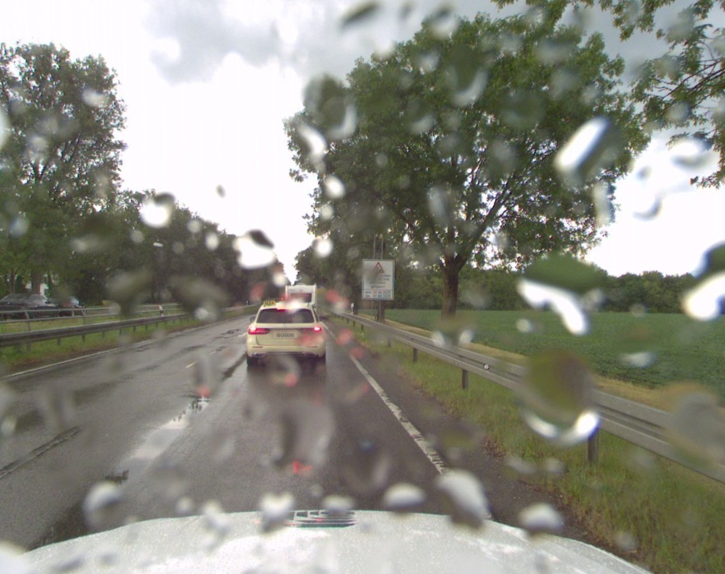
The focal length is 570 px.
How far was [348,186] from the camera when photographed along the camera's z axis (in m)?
19.1

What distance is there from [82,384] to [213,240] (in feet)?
230

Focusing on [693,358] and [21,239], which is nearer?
[693,358]

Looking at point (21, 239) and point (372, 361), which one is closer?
point (372, 361)

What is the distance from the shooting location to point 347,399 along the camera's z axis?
8646mm

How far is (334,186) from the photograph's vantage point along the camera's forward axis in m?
18.6

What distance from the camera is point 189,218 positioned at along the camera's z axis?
220ft

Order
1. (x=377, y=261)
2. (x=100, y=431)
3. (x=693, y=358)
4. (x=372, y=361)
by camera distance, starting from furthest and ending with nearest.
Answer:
(x=377, y=261), (x=693, y=358), (x=372, y=361), (x=100, y=431)

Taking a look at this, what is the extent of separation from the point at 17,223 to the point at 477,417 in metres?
44.7

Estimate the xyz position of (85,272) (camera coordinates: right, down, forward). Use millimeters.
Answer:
(-32972, -1685, 63379)

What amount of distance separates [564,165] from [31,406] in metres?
15.3

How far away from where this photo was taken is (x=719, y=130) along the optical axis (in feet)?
28.4

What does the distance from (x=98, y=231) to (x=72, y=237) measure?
461 cm

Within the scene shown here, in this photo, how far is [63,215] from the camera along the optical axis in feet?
147

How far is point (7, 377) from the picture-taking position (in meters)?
11.0

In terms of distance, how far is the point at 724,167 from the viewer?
8157 millimetres

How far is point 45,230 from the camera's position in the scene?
4290cm

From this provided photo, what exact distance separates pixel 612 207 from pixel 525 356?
10442mm

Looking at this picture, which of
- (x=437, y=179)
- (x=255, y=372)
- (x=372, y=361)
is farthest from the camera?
(x=437, y=179)

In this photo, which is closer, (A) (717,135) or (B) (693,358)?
(A) (717,135)

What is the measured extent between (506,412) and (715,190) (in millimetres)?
4445

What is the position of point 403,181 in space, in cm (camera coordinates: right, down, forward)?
(110, -313, 1741)

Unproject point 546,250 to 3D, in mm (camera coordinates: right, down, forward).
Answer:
(5851, -1173, 19435)
